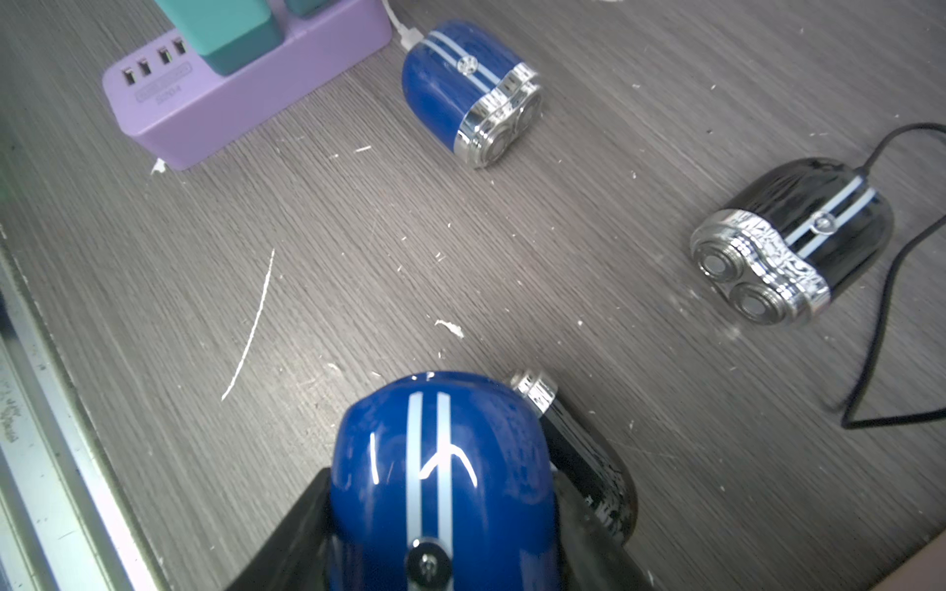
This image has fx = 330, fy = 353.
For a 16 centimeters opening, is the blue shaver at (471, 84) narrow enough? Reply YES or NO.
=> YES
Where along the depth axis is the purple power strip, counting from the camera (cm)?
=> 17.4
